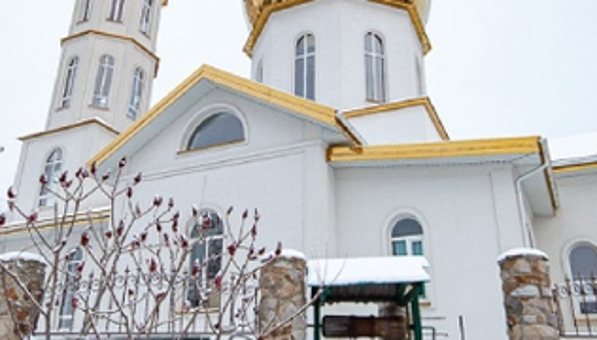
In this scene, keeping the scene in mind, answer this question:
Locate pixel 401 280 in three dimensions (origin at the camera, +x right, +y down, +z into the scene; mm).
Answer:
(1169, 1215, 7109)

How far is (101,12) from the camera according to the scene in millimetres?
22520

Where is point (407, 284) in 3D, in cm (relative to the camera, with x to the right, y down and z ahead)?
(129, 132, 746)

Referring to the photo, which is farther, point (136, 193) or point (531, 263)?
point (136, 193)

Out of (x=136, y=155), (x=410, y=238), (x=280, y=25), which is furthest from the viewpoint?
(x=280, y=25)

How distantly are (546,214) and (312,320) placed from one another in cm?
829

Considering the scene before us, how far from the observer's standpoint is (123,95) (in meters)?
22.1

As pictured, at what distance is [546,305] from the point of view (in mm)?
7072

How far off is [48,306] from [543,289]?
523 cm

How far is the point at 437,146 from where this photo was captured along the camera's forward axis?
11178 millimetres

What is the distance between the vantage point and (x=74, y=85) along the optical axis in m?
21.7

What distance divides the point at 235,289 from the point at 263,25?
12.7 metres

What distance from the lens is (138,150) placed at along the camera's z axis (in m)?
13.8

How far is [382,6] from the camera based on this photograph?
16.0m

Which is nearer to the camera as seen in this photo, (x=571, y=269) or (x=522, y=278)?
(x=522, y=278)

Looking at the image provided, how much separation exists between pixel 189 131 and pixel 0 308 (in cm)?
668

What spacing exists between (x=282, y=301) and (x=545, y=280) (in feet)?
9.85

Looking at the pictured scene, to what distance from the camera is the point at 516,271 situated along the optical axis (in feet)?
23.9

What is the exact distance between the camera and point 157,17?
24.2 meters

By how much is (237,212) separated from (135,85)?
12.6 meters

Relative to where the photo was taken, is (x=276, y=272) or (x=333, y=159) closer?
(x=276, y=272)

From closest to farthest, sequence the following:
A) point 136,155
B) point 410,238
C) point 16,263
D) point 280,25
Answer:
point 16,263 < point 410,238 < point 136,155 < point 280,25

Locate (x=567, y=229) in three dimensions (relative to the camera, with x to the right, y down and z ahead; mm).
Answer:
(6215, 1312, 14343)
